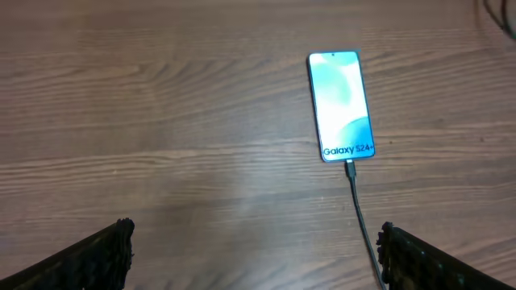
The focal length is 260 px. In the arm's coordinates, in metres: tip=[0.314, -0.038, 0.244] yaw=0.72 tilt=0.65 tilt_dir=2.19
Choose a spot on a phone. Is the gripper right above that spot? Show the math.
Phone: pixel (343, 105)
Going straight down, the gripper lands at: (241, 208)
Offset right in the picture ≈ 0.136 m
Offset up in the picture ≈ 0.140 m
Picture right, in the arm's axes = (cos(yaw), sin(yaw)) = (cos(0.72), sin(0.72)) = (0.752, 0.659)
Picture up, in the arm's axes = (-sin(yaw), cos(yaw)) = (-0.659, 0.752)
Move = offset right × picture right + offset up × picture up = 0.136 × (0.752, 0.659) + 0.140 × (-0.659, 0.752) = (0.010, 0.195) m
New position = tip + move = (0.314, -0.038) + (0.010, 0.195) = (0.324, 0.157) m
Distance to move = √(0.010² + 0.195²) = 0.195 m
Lined up (within 0.02 m)? 0.195 ≥ 0.02, so no
